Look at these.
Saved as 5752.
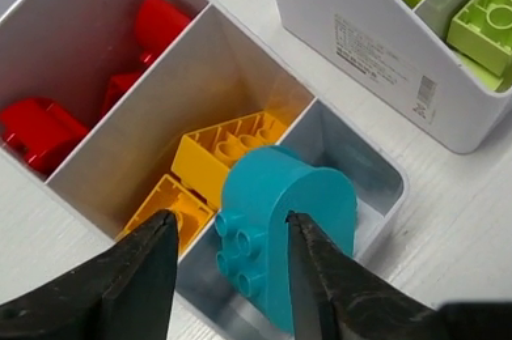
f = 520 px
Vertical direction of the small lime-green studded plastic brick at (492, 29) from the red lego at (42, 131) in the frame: up
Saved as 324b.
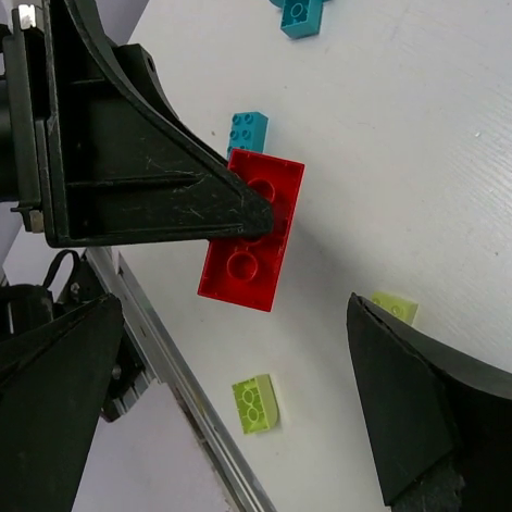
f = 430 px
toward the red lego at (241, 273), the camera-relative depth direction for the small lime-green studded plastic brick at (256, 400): closer
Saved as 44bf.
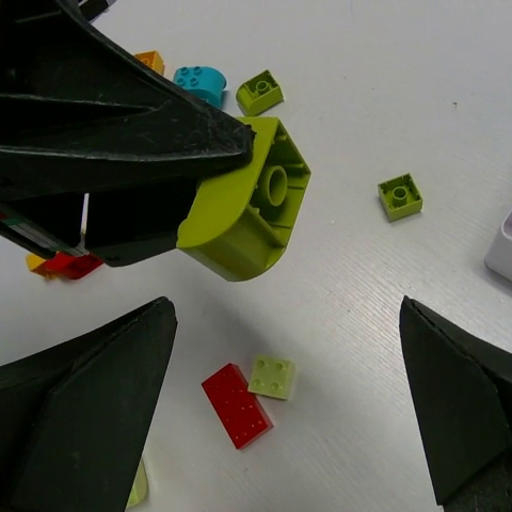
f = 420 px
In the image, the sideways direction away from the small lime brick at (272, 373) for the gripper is right.
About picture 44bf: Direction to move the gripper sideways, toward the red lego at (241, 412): left.
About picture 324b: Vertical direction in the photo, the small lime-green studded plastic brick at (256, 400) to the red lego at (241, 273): up.
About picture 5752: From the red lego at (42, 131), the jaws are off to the right as seen in the photo.
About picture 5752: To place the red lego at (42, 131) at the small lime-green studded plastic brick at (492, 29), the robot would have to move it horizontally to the right in the image.
